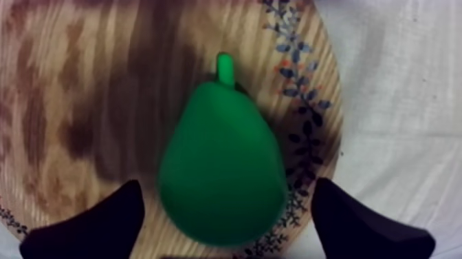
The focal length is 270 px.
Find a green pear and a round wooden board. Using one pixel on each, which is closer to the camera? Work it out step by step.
Green pear: pixel (221, 172), depth ≈ 10.8 cm
Round wooden board: pixel (82, 103), depth ≈ 14.2 cm
Depths: 10.8 < 14.2
Closer to the camera: green pear
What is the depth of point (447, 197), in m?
0.204
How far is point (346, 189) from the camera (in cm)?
18.2
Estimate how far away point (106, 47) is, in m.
0.131
